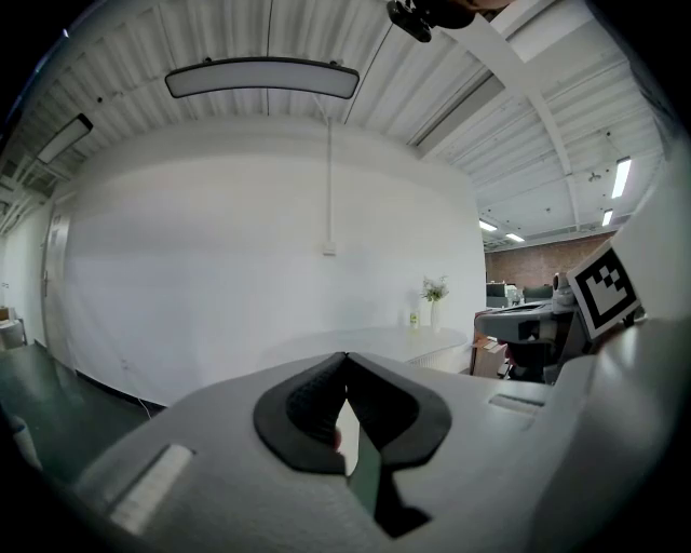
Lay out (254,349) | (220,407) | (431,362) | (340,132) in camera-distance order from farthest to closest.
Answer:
(340,132), (254,349), (431,362), (220,407)

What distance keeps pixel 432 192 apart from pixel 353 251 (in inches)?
44.45

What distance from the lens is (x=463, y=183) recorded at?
1.709 meters

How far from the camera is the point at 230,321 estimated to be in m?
0.895

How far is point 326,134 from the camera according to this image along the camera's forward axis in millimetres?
1167

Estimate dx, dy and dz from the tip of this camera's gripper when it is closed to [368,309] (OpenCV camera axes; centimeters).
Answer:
(16.3, 19.4, 106.0)

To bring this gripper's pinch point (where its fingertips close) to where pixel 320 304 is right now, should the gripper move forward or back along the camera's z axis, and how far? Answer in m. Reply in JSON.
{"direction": "forward", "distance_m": 0.961}

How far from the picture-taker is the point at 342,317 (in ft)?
3.643

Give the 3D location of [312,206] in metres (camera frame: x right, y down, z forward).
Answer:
(-0.232, -0.491, 1.096)

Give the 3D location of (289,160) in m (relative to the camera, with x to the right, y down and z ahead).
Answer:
(-0.424, -0.886, 1.063)

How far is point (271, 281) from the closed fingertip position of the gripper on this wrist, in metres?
1.002

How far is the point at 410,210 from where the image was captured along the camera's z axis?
4.437 ft

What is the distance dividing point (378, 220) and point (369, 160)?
0.596m

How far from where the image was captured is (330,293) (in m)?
1.097

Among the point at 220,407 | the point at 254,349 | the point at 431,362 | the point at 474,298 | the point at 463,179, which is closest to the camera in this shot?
the point at 220,407

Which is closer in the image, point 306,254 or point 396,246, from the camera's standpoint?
point 306,254

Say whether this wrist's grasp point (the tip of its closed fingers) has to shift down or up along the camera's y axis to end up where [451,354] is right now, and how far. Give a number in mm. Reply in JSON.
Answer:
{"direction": "down", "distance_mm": 423}

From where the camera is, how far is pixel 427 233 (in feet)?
4.559

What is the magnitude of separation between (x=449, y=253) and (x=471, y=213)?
80.1 centimetres

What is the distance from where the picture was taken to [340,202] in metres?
1.159

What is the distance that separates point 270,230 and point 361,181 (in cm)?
81.1

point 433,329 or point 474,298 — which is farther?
point 474,298

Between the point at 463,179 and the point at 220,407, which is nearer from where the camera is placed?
the point at 220,407

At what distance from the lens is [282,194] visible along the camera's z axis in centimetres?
103.6

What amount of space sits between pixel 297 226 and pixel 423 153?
1564 millimetres

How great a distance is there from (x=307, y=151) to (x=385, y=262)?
1.099 m

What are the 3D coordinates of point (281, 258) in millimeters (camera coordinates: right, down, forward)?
(-415, -111, 1015)
